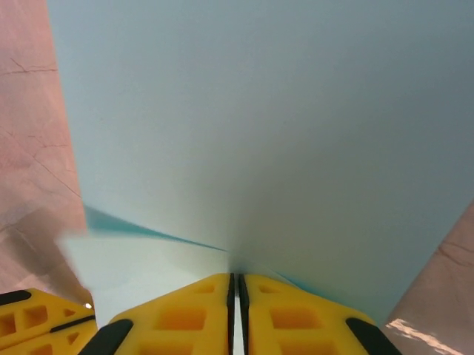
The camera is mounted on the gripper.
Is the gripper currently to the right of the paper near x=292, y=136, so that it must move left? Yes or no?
no
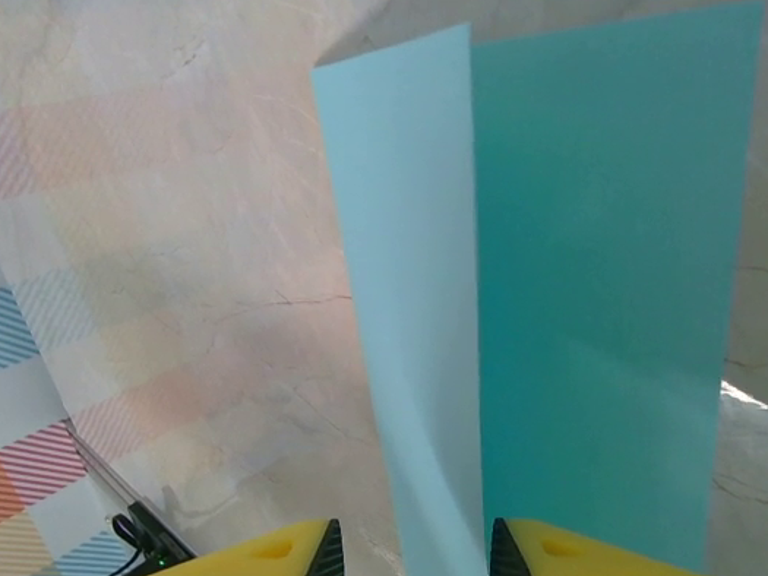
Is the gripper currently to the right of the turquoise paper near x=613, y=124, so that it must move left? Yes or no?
no
